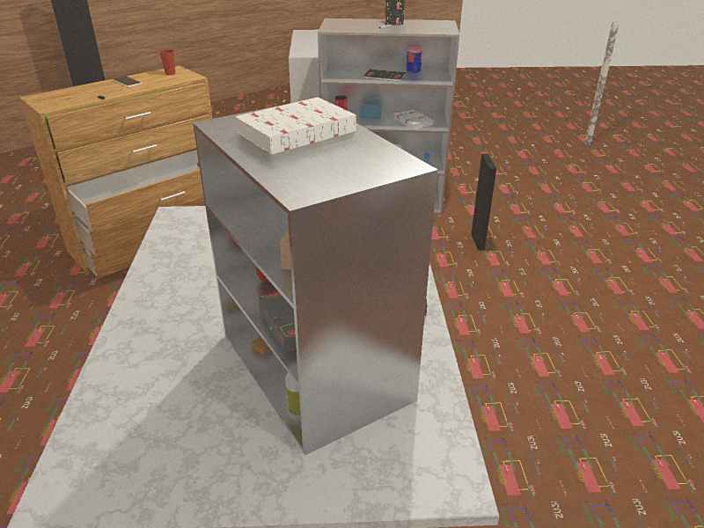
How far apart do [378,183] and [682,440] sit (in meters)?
1.745

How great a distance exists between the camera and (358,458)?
1.171m

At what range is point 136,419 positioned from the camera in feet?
4.112

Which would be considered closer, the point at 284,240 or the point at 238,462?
the point at 284,240

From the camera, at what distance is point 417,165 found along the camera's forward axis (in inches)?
39.82

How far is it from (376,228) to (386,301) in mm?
164

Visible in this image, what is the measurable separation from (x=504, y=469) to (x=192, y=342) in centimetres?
114.4

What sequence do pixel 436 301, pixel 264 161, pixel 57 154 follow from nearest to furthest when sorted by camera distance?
pixel 264 161
pixel 436 301
pixel 57 154

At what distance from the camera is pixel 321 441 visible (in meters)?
1.184

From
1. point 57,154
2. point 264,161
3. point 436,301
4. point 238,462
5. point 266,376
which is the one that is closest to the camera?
point 264,161

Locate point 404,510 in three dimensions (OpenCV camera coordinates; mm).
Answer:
(94, 444, 1077)

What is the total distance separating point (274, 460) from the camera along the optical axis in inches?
45.95

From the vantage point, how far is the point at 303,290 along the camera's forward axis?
0.965 m

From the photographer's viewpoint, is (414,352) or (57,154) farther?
(57,154)

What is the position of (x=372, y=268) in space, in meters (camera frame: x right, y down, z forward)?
(0.035, 0.008, 1.026)

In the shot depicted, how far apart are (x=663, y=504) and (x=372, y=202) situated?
156.4 centimetres

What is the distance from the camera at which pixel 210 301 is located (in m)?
1.592

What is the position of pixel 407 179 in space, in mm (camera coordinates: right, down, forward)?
(89, -137, 969)

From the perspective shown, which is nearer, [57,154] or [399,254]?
[399,254]

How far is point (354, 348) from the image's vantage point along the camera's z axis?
3.611 ft

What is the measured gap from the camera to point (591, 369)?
7.787 ft

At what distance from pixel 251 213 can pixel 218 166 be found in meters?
0.118

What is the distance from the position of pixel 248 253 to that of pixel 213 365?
397 mm
